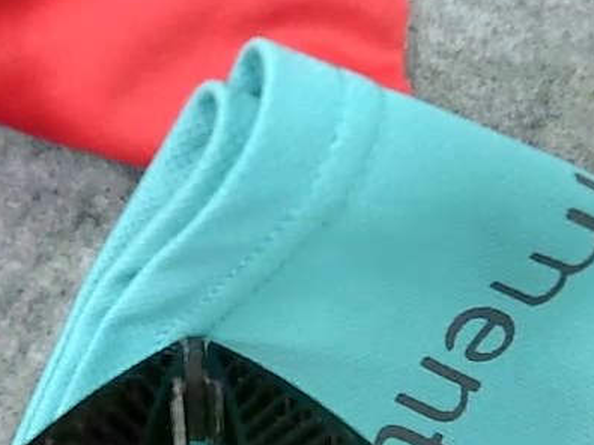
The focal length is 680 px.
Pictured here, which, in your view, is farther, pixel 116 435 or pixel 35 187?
pixel 35 187

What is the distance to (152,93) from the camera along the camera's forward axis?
0.355 ft

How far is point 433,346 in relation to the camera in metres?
0.130

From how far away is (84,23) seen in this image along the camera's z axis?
0.102 meters

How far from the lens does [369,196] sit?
120mm

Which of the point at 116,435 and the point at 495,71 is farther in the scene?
the point at 495,71

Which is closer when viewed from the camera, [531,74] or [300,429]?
[300,429]

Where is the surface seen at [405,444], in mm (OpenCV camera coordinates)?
(20, 42, 130)

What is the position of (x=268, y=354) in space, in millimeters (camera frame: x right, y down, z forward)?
(-5, 25, 127)

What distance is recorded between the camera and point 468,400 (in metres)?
0.132

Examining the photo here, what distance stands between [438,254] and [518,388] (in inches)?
1.24

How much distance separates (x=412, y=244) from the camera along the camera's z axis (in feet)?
0.411

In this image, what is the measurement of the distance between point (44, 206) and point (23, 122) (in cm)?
2.9

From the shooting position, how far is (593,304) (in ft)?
0.433

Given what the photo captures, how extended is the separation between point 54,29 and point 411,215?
0.066 m

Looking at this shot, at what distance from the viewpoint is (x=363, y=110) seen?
12.0 centimetres

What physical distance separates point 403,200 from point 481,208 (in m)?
0.014

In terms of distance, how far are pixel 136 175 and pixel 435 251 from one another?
0.058 m

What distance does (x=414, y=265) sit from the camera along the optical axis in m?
0.127

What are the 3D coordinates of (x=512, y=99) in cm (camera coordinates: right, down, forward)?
(4.2, -2.4, 14.2)

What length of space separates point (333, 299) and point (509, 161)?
3.9 cm
